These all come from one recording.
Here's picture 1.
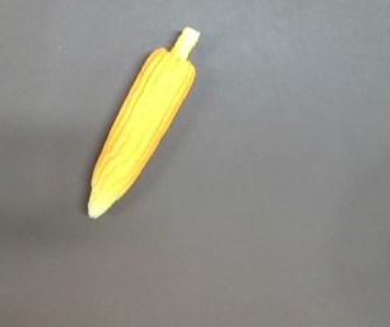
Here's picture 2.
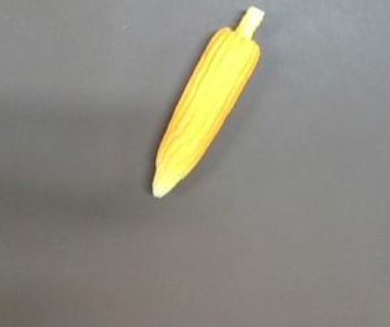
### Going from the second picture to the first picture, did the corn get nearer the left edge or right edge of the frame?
Left edge.

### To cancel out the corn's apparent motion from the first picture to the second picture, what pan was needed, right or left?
Right.

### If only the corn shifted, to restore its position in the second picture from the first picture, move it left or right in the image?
Right.

